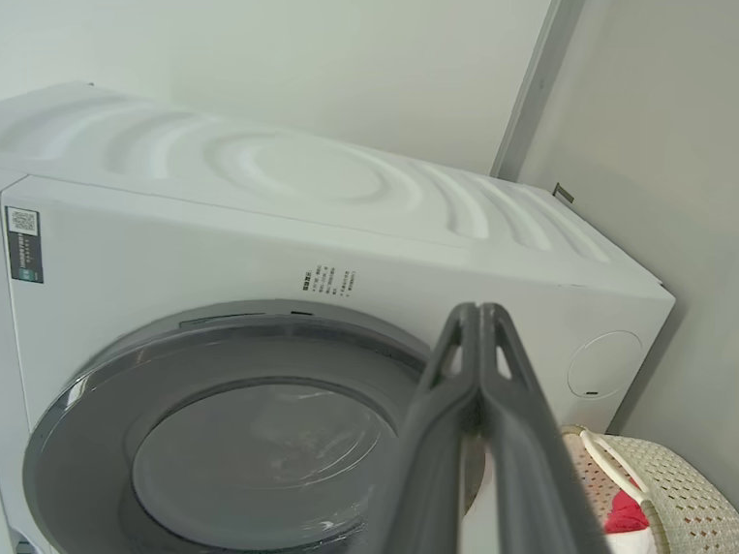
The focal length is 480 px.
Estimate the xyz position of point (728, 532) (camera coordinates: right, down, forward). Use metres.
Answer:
(0.301, 0.218, 0.355)

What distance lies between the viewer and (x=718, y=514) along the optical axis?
1.201ft

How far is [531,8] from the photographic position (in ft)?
2.548

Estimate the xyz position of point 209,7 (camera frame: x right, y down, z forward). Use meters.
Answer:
(-0.241, -0.412, 0.775)

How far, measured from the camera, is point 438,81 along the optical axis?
31.97 inches

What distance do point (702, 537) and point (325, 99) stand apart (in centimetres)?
79.8

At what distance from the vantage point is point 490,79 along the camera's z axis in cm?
82.5

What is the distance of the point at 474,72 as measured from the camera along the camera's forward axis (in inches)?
31.93

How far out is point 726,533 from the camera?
1.164 feet

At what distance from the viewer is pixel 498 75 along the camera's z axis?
0.825 meters

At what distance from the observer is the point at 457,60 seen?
80.1cm

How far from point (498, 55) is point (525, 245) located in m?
0.491

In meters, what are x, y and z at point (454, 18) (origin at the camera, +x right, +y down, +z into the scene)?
(0.139, -0.430, 0.778)

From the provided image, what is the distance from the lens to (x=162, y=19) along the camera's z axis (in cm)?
78.0

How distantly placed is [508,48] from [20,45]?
759 mm
